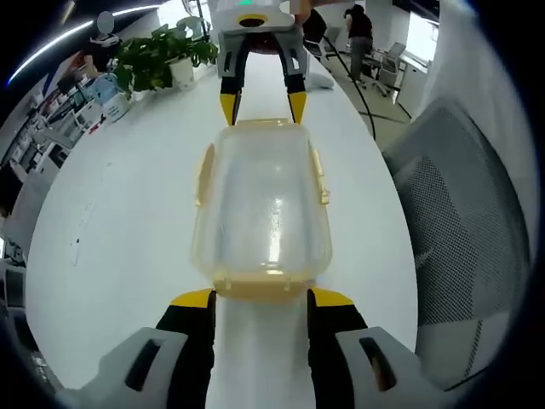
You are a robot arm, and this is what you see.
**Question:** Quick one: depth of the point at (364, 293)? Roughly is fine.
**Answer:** I'd say 0.17 metres.

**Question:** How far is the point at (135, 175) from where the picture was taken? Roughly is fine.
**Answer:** About 0.28 metres from the camera.

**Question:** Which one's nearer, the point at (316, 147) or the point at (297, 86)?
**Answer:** The point at (297, 86) is closest.

